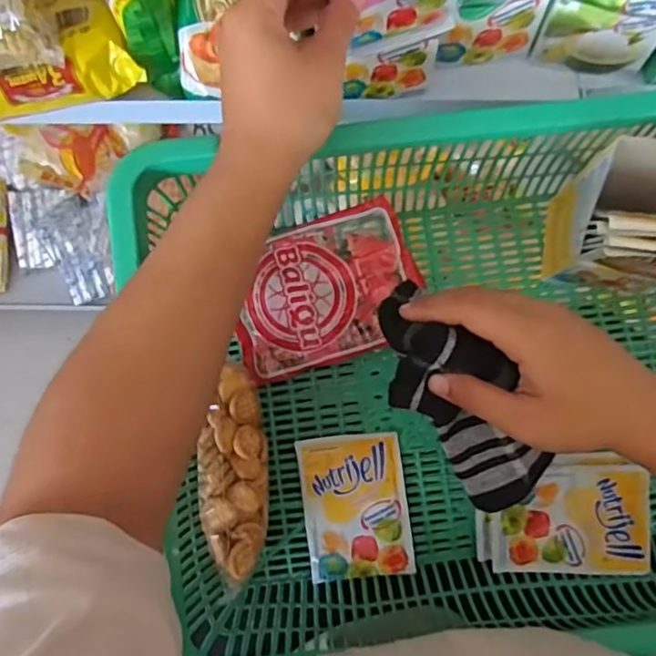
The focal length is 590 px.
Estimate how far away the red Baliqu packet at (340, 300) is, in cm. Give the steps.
Edge pixels: (236, 338), (420, 272)
Physical span ≈ 15.3 cm
Span in pixels = sqrt((420 - 236)^2 + (338 - 272)^2) = 195 px
Depth = focal length * physical span / span in pixels = 590 * 15.3 / 195 = 46.3 cm
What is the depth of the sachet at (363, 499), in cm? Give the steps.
Edge pixels: (346, 435), (364, 577)
Physical span ≈ 10.7 cm
Span in pixels = sqrt((364 - 346)^2 + (577 - 435)^2) = 143 px
Depth = focal length * physical span / span in pixels = 590 * 10.7 / 143 = 44.1 cm
